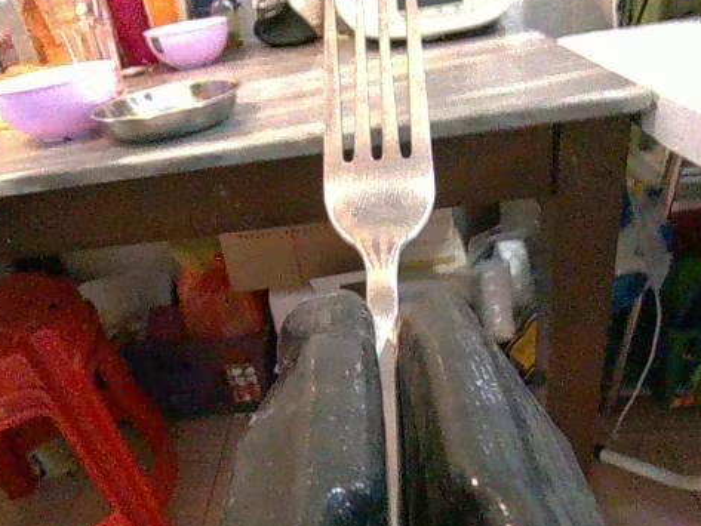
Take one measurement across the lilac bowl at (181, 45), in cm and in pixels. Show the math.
Actual span: about 12.0 cm
Opposite edges: (152, 50), (227, 38)
Span in the image = sqrt((227 - 152)^2 + (50 - 38)^2) = 76 px
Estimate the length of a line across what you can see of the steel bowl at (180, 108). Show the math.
Actual span: about 13.1 cm
Opposite edges: (101, 123), (235, 98)
Span in the image = sqrt((235 - 101)^2 + (123 - 98)^2) = 136 px
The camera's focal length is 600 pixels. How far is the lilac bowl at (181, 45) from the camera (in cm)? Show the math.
Depth = focal length * actual span / span in the image = 600 * 12.0 / 76 = 94.7 cm
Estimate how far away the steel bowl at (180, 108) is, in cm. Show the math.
Depth = focal length * actual span / span in the image = 600 * 13.1 / 136 = 57.8 cm
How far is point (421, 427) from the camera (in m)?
0.069
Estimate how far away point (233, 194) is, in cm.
57.1
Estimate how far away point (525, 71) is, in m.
0.609
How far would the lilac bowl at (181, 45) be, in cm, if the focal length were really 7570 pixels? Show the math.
Depth = focal length * actual span / span in the image = 7570 * 12.0 / 76 = 1195.3 cm
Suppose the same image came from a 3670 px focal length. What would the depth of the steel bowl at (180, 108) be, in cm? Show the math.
Depth = focal length * actual span / span in the image = 3670 * 13.1 / 136 = 353.5 cm
